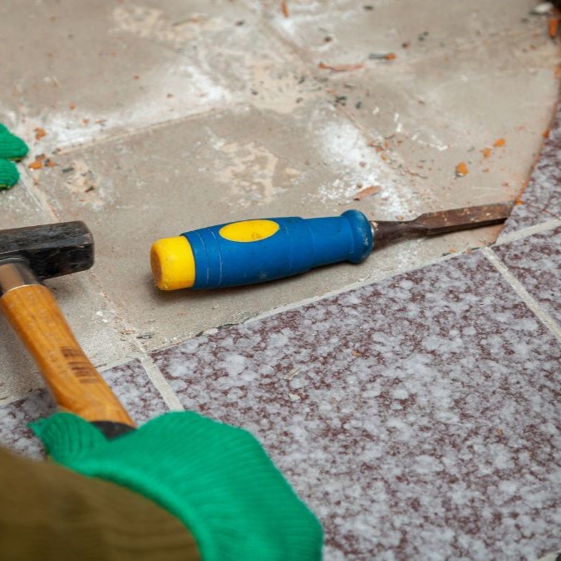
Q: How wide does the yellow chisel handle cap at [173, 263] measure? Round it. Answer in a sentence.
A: The breadth of the yellow chisel handle cap at [173, 263] is about 4cm.
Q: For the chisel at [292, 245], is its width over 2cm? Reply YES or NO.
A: YES
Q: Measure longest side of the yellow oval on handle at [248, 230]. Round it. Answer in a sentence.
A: Measured along its longest side, the yellow oval on handle at [248, 230] is about 4cm.
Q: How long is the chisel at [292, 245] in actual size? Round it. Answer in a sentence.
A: Taking its longest dimension, the chisel at [292, 245] measures about 25cm.
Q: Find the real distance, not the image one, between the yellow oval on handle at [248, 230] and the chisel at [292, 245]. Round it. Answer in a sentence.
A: The distance separating the yellow oval on handle at [248, 230] and the chisel at [292, 245] is roughly 3cm.
